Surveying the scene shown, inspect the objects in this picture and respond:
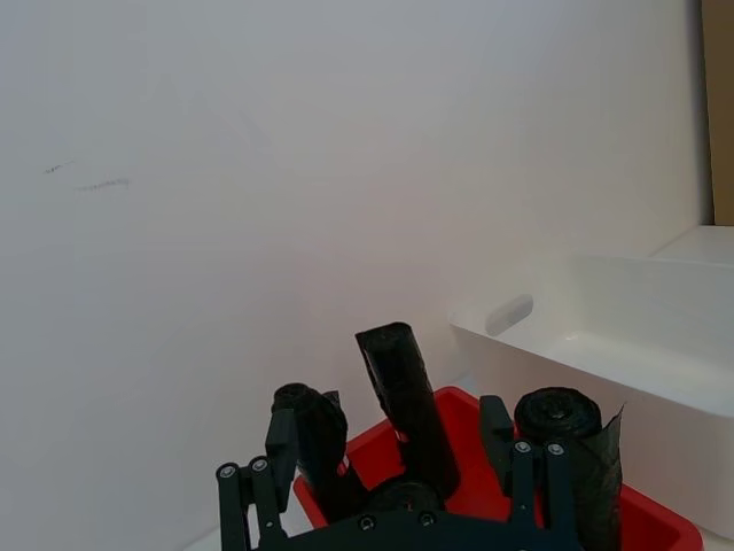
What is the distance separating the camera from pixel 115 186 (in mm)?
383

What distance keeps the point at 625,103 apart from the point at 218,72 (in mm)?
584

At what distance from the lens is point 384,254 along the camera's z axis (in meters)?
0.512

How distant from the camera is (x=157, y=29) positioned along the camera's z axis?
384 millimetres

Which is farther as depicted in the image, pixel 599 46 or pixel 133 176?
pixel 599 46

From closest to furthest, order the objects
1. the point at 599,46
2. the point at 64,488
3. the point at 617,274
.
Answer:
the point at 64,488
the point at 617,274
the point at 599,46

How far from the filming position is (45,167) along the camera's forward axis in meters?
0.359

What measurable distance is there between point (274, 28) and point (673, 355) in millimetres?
529

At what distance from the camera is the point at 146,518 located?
1.388 feet

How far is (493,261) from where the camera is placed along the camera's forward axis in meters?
0.589

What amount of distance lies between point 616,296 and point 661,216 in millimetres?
330

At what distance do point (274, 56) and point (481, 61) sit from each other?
0.836ft

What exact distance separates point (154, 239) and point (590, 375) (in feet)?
1.236

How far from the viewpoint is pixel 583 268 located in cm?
54.1

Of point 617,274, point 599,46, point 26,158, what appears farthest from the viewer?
point 599,46

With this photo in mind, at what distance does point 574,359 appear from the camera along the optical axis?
0.543 metres

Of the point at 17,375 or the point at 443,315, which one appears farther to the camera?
the point at 443,315

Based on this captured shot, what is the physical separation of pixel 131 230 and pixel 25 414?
0.174 meters

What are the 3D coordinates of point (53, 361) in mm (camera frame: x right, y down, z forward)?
(-265, 77, 375)

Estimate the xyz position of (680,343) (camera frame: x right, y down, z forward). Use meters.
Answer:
(0.327, 0.078, 0.470)

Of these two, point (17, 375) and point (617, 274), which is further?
point (617, 274)

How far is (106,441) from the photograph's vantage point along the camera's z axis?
0.400m

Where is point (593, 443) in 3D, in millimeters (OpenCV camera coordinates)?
(108, 84, 216)
